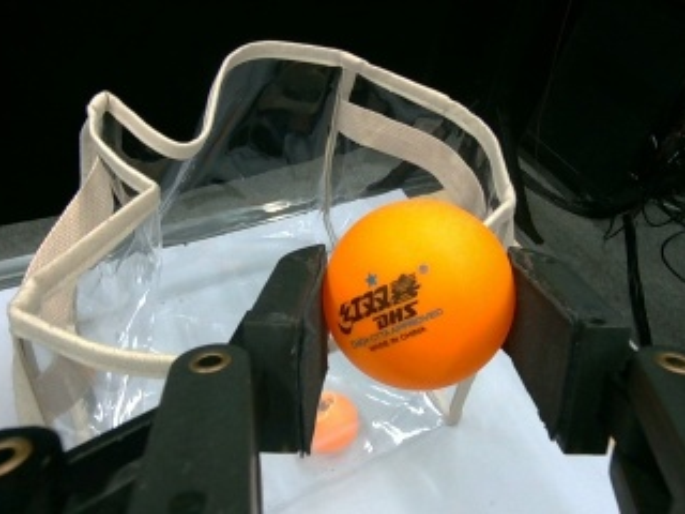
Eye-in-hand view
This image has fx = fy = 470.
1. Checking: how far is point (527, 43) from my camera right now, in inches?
Around 50.0 in
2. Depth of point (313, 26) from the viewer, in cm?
Around 123.2 cm
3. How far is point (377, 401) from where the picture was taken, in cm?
Around 36.4 cm
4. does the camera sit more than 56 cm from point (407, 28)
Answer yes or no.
Yes
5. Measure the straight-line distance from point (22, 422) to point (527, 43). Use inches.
Around 56.1 in
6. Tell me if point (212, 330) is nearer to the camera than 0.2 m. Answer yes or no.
No
